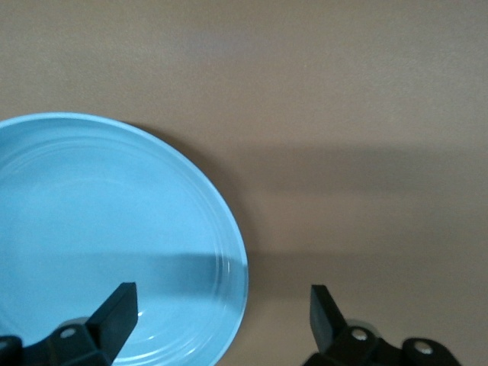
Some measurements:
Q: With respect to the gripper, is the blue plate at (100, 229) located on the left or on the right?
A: Left.
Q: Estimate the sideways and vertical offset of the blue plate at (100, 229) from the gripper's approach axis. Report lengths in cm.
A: Left by 8.4 centimetres, up by 2.7 centimetres.
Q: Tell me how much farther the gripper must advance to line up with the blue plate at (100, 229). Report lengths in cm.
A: Approximately 3.1 centimetres.
